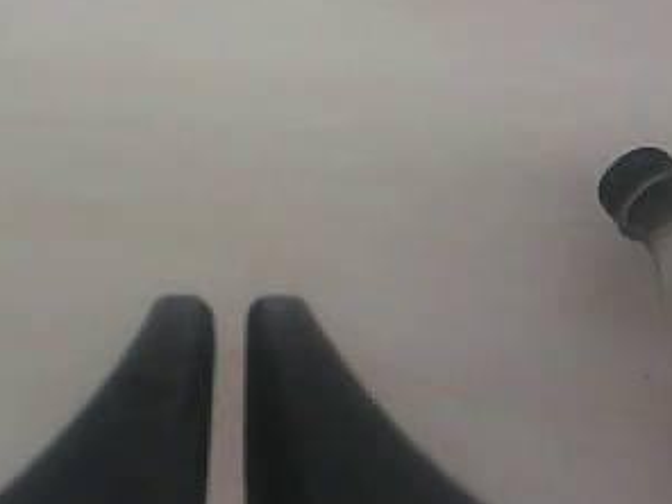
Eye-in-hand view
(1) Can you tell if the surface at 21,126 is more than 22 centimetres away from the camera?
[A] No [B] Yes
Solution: [B]
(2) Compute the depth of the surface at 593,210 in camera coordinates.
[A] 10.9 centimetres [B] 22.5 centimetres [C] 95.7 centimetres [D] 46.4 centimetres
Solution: [D]
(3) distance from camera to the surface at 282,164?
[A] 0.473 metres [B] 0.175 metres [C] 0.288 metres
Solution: [A]
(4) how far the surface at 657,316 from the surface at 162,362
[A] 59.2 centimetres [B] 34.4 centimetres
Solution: [B]
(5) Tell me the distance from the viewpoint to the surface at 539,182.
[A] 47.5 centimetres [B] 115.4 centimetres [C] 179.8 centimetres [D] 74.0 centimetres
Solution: [A]
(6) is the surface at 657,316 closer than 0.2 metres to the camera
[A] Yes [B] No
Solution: [B]
